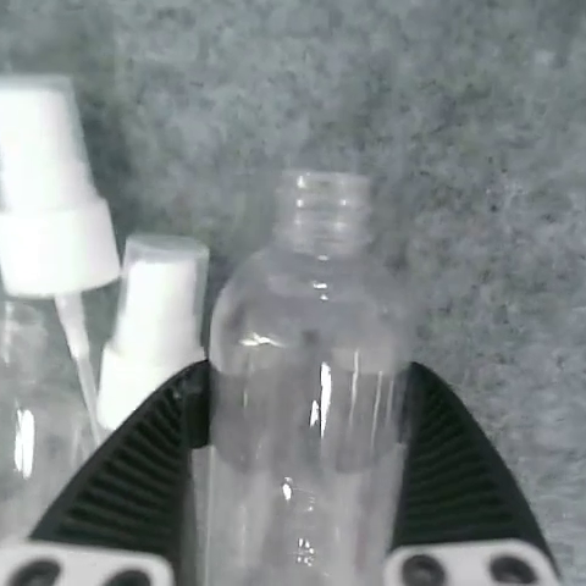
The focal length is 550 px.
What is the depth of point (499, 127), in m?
0.12
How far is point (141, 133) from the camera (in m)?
0.12
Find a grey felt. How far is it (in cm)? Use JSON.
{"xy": [524, 133], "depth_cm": 12.6}
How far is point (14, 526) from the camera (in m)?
0.15
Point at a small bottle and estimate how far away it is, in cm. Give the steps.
Location: (155, 341)
Edge pixels: (114, 330), (200, 339)
Size in the image = √((200 − 114)² + (339 − 330)²) = 86 px
Physical size ≈ 1.9 cm
Distance = focal length × physical size ÷ size in the image = 550 × 1.9 ÷ 86 = 12.2 cm
